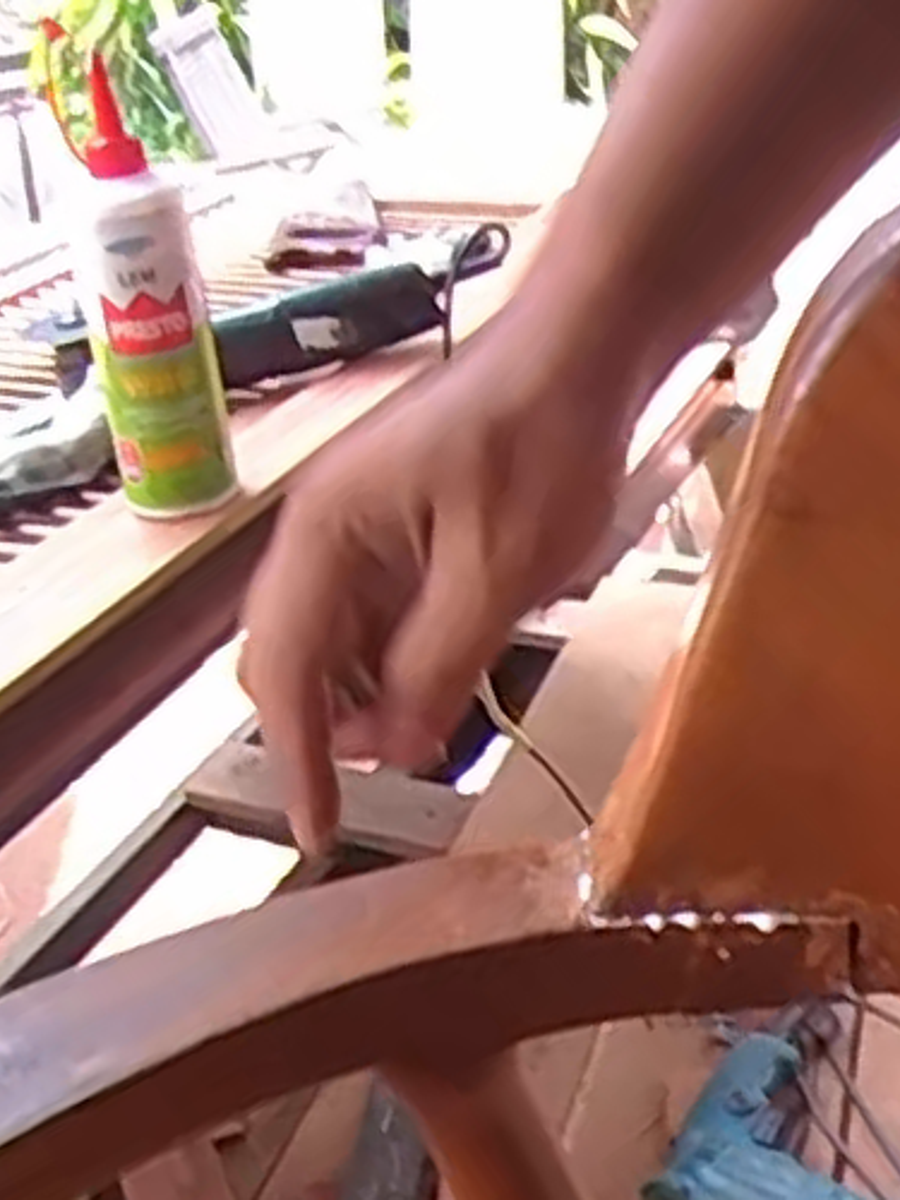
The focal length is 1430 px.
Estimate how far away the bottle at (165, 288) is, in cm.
80.0
